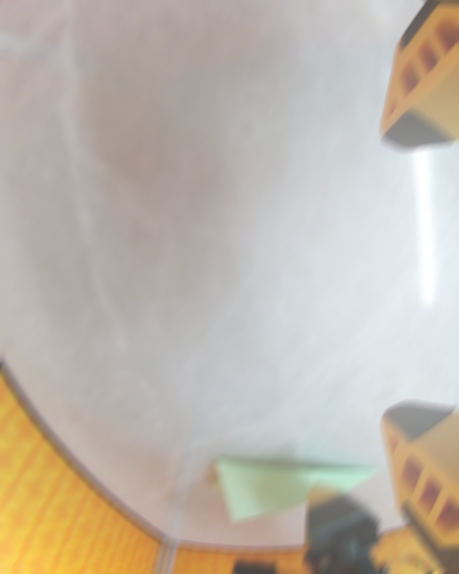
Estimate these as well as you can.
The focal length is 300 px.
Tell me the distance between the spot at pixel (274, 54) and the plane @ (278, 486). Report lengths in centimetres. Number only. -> 43.8
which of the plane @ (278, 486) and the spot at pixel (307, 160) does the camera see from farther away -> plane @ (278, 486)
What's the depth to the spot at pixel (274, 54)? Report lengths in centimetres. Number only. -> 14.8
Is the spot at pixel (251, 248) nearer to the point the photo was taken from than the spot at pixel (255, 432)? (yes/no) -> Yes.
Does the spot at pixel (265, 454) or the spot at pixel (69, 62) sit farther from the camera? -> spot at pixel (265, 454)
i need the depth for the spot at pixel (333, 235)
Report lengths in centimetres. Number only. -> 19.4
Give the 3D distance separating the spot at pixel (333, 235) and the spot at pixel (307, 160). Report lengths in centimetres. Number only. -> 5.3
